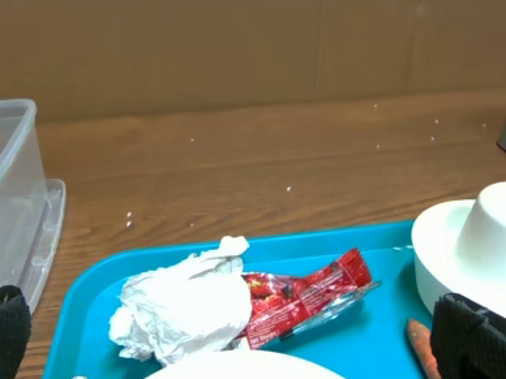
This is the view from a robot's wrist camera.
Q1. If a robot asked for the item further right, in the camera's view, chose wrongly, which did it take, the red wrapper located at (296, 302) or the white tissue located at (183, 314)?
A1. the white tissue

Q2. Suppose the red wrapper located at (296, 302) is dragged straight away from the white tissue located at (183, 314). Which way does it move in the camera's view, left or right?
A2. right

